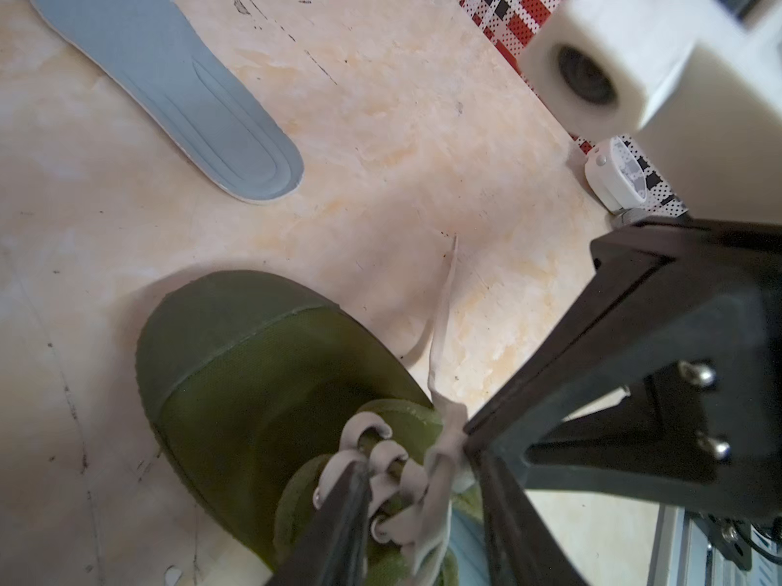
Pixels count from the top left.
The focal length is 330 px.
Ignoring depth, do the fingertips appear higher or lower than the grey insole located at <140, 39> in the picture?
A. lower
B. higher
A

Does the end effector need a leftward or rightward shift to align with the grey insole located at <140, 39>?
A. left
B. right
A

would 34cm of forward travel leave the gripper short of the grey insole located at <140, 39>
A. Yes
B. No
B

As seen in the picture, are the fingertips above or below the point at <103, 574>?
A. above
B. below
A

